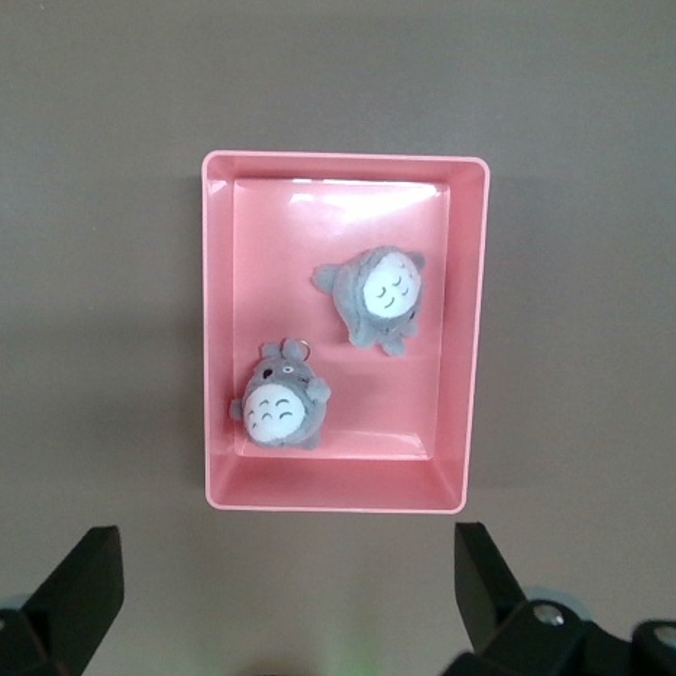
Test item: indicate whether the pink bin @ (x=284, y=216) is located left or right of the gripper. left
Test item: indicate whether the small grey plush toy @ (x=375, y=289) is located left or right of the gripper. right
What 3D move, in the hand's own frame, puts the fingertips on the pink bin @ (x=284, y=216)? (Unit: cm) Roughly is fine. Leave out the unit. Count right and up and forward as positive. [-3, 13, 43]
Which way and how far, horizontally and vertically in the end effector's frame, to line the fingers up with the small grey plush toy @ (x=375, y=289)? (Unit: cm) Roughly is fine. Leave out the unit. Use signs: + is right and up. [6, 5]
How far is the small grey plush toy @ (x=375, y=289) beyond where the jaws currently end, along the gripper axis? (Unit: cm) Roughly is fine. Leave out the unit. 36
